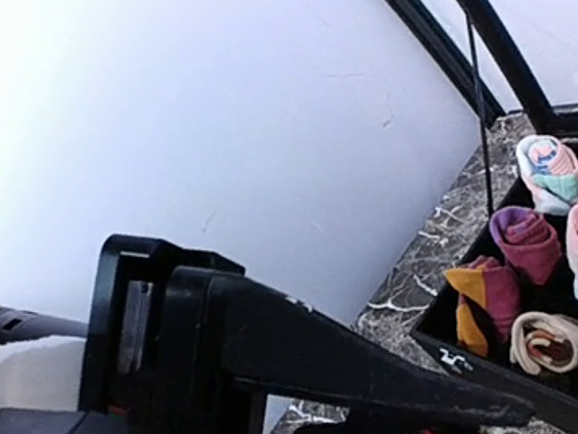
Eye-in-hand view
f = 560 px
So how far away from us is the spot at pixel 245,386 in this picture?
I'd say 113 millimeters.

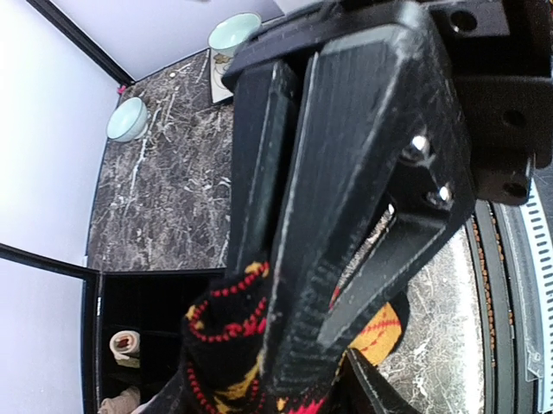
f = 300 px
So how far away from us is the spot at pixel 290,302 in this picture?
I'd say 58 millimeters.

